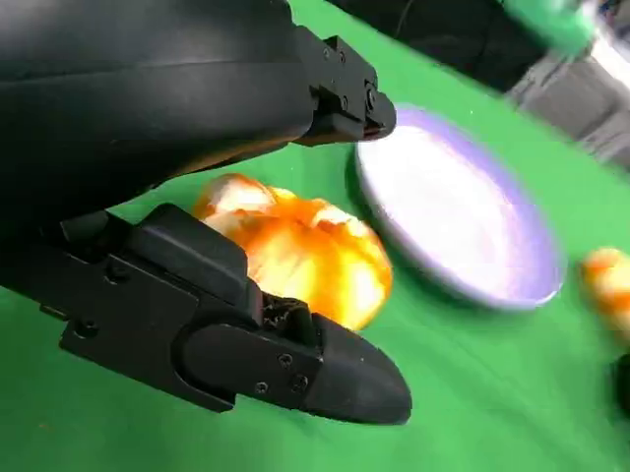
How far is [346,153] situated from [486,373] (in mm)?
182

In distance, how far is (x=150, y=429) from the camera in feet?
0.459

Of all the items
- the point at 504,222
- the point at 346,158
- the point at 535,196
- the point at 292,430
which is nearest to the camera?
the point at 292,430

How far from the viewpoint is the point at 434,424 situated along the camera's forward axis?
198 mm

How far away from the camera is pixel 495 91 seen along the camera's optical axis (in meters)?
1.004

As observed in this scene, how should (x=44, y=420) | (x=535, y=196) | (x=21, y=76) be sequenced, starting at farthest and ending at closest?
(x=535, y=196) → (x=44, y=420) → (x=21, y=76)

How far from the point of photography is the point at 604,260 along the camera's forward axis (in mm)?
352

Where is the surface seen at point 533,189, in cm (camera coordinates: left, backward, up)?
(-24.1, -43.6, 5.5)

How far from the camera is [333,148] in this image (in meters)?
0.297

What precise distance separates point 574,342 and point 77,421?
330 millimetres

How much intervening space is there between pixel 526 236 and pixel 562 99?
1.265 meters

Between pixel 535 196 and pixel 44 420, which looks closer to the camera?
pixel 44 420

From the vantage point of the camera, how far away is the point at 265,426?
15.9 cm

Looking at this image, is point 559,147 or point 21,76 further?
point 559,147

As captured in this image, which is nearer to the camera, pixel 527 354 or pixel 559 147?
pixel 527 354

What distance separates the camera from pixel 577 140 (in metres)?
1.237

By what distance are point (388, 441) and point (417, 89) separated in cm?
38.0

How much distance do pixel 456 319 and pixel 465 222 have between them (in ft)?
0.326

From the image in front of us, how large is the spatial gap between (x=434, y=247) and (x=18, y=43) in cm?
26.1

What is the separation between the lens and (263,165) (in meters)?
0.250

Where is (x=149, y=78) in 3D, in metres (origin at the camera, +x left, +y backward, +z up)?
(0.026, -0.059, 0.025)

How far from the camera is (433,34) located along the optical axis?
0.893 metres

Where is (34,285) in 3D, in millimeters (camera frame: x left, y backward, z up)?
(54, -72, -9)
